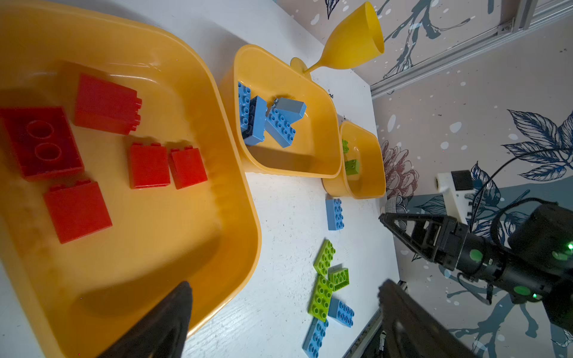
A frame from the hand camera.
1. Estimate the real-world distance between pixel (x=515, y=118) and pixel (x=500, y=75). In m, please. Leave out the unit.
0.130
2. Tell me if pixel (x=71, y=161) is beyond 0.07 m from the camera.
yes
3. How far does the camera sit from pixel (x=467, y=264) in m? Leave out the unit.
0.292
4. Please report the distance between the lens and pixel (x=48, y=43). In m, please. Leave out the unit.
0.152
5. Compare the depth of pixel (x=81, y=43) and pixel (x=507, y=120). Which is farther?
pixel (x=507, y=120)
6. Distance from pixel (x=507, y=120) to pixel (x=48, y=43) in m? Leave out the unit.
0.935
7. Tell me the distance between pixel (x=467, y=264) and pixel (x=71, y=161). In m, please. Leave out the unit.
0.472
